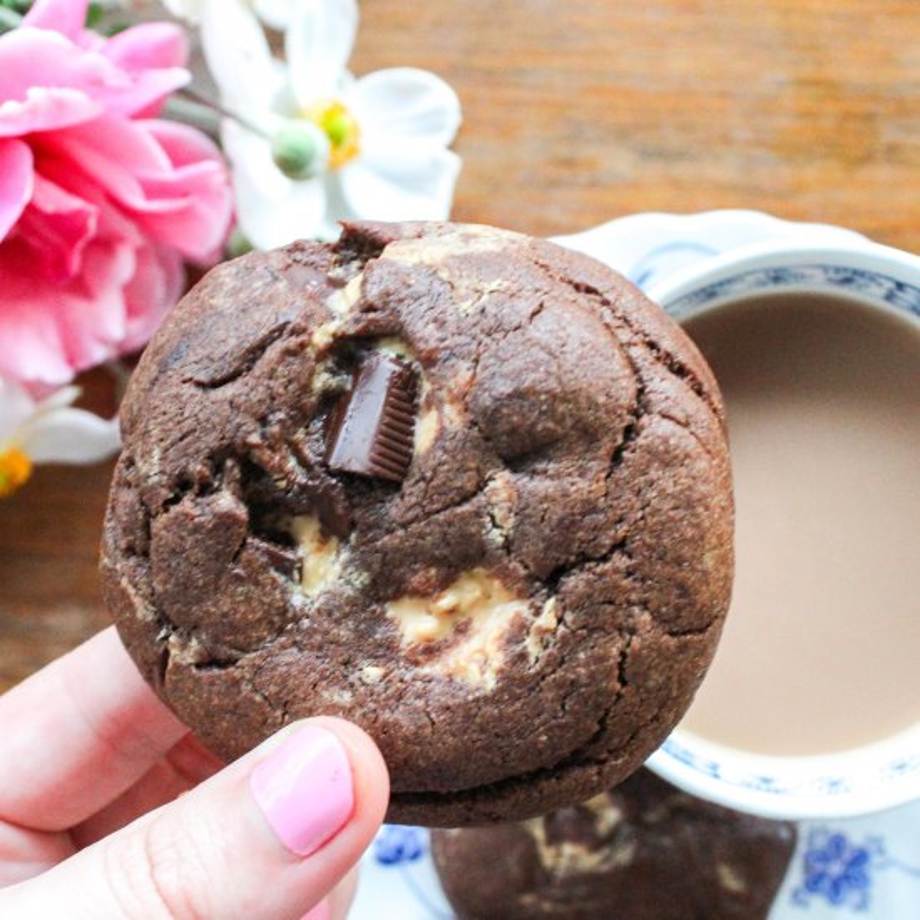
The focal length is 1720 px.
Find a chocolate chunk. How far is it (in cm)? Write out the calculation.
Pixel: (375, 420)
Opposite edges: (362, 474), (392, 355)
Size in pixels = sqrt((392 - 362)^2 + (474 - 355)^2) = 123 px
Physical size ≈ 1.6 cm
Depth = focal length * physical size / size in pixels = 1720 * 1.6 / 123 = 22.4 cm
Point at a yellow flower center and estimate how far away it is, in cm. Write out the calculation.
Pixel: (337, 131)
Opposite edges: (323, 102), (352, 159)
Size in pixels = sqrt((352 - 323)^2 + (159 - 102)^2) = 64 px
Physical size ≈ 1.1 cm
Depth = focal length * physical size / size in pixels = 1720 * 1.1 / 64 = 29.6 cm
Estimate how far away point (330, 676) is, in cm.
22.7
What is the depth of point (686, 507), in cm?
22.4
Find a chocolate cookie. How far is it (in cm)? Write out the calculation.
Pixel: (424, 511)
Opposite edges: (122, 415), (725, 606)
Size in pixels = sqrt((725 - 122)^2 + (606 - 415)^2) = 633 px
Physical size ≈ 8.3 cm
Depth = focal length * physical size / size in pixels = 1720 * 8.3 / 633 = 22.6 cm
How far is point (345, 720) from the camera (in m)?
0.23
